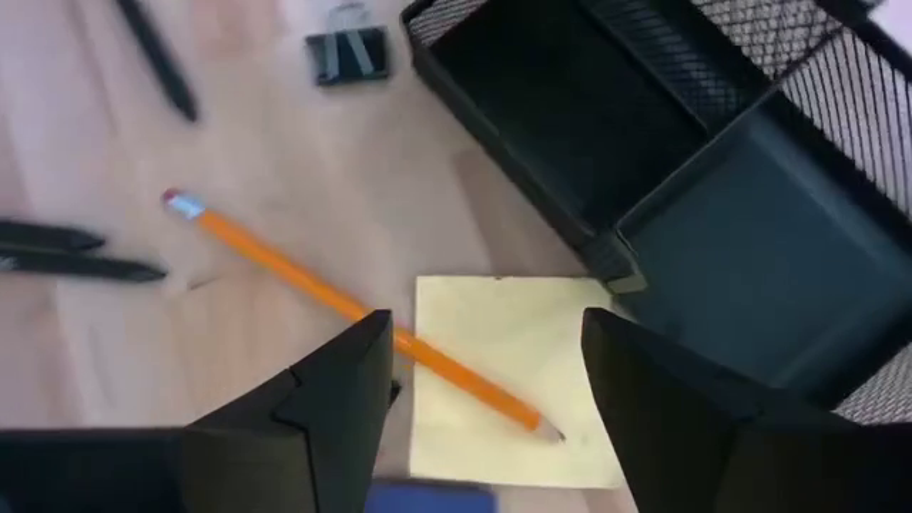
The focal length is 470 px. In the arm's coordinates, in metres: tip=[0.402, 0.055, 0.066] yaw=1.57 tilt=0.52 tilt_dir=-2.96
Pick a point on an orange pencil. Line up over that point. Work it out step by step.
Orange pencil: at (181, 204)
Where the gripper would land: (501, 330)
Offset right in the image ≈ -0.132 m
Offset up in the image ≈ 0.052 m
Image right, in the arm's axes = (cos(yaw), sin(yaw)) = (cos(1.57), sin(1.57)) = (0.001, 1.000)
Image up, in the arm's axes = (-sin(yaw), cos(yaw)) = (-1.000, 0.001)
Move = offset right × image right + offset up × image up = -0.132 × (0.001, 1.000) + 0.052 × (-1.000, 0.001) = (-0.052, -0.132) m
Target = tip + move = (0.402, 0.055) + (-0.052, -0.132) = (0.350, -0.077) m
Distance to move = √((-0.052)² + (-0.132)²) = 0.142 m
Lined up already (within 0.02 m)? 0.142 ≥ 0.02, so no
